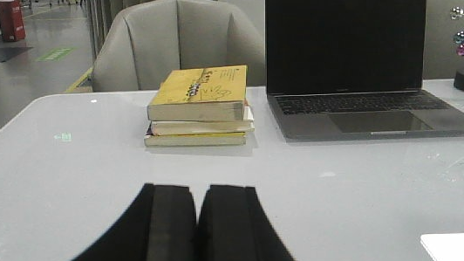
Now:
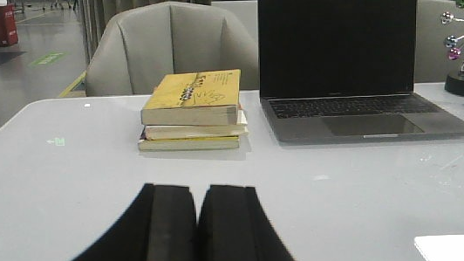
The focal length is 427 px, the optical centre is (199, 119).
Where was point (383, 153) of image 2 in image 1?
[390, 150]
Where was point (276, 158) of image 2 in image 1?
[282, 154]
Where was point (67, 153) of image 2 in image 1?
[74, 148]
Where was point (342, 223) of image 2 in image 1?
[348, 221]
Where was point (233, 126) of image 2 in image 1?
[239, 122]
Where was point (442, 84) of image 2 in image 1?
[451, 80]
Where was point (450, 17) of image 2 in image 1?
[460, 12]
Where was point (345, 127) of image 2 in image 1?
[353, 124]
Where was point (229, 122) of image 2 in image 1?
[236, 118]
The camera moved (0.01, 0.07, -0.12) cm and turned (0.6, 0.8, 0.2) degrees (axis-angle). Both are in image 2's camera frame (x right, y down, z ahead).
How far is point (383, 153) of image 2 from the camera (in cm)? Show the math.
Same point in image 1: (390, 150)
Lens distortion: small
Corrected for the turn = (390, 150) rotated by (-0.6, -0.8, -0.2) degrees = (383, 154)
Parallax in y = 154 - 153 = 1 px, too small to triangulate
Estimated depth ≈ 61.4 cm
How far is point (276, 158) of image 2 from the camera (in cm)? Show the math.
Same point in image 1: (282, 154)
Lens distortion: small
Corrected for the turn = (282, 154) rotated by (-0.6, -0.8, -0.2) degrees = (276, 158)
Parallax in x = 276 - 276 = 0 px, too small to triangulate
Estimated depth ≈ 61.1 cm
